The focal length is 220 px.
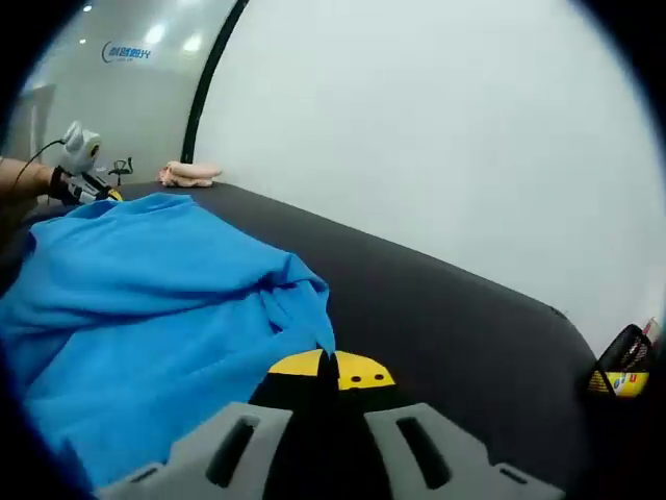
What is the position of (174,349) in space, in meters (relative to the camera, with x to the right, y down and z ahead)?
(-0.094, 0.059, 0.095)

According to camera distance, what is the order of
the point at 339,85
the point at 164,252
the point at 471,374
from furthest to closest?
the point at 339,85
the point at 164,252
the point at 471,374

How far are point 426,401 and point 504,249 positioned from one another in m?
0.374

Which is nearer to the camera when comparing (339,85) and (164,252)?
(164,252)

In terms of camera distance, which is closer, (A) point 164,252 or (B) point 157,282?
(B) point 157,282

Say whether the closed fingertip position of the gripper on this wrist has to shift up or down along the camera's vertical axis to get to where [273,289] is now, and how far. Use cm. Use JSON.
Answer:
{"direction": "up", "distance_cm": 2.5}

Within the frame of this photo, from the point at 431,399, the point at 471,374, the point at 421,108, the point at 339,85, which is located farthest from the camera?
the point at 339,85

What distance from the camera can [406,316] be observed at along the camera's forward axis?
196mm

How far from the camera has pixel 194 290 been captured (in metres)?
0.131

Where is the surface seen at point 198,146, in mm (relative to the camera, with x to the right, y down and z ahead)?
(-577, -447, 740)

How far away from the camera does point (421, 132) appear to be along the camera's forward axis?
36.6 centimetres

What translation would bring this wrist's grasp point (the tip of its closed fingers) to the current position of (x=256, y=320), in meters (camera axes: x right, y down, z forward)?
(-0.063, -0.007, 0.011)

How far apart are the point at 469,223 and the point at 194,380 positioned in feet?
1.490

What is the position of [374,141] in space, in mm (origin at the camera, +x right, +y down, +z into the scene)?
(89, -231, 420)

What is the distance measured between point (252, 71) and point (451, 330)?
869 mm

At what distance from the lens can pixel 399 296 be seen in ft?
0.754

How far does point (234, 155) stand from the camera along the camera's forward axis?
63.5 cm

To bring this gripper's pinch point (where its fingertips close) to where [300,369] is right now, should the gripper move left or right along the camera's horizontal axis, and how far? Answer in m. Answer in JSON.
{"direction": "left", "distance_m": 0.026}

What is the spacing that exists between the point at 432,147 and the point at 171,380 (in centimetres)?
48.4

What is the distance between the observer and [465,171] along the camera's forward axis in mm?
343

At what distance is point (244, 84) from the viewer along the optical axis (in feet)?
1.832

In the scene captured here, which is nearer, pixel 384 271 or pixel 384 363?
pixel 384 363

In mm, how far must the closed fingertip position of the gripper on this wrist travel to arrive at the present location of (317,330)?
21

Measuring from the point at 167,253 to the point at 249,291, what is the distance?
90 millimetres

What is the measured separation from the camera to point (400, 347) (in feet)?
0.499

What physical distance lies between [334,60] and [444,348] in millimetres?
623

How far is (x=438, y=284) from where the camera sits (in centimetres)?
28.2
